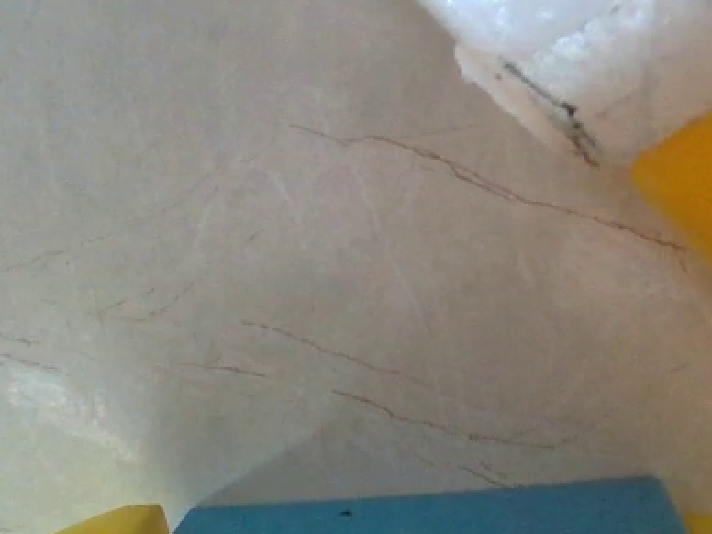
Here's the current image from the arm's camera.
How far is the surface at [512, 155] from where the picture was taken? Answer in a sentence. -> Along the camera's viewing axis, the surface at [512, 155] is 0.083 m out.
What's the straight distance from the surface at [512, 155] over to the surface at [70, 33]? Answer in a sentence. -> Going straight from the surface at [512, 155] to the surface at [70, 33] covers 0.054 m.
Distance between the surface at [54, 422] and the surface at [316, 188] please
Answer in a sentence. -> A straight line from the surface at [54, 422] to the surface at [316, 188] would be 0.048 m long.
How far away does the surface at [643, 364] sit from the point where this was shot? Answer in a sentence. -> From where the picture was taken, the surface at [643, 364] is about 0.087 m away.
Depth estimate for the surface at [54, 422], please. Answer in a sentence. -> In camera coordinates, the surface at [54, 422] has a depth of 0.099 m.
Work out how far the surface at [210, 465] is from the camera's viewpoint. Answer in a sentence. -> The depth of the surface at [210, 465] is 0.097 m.
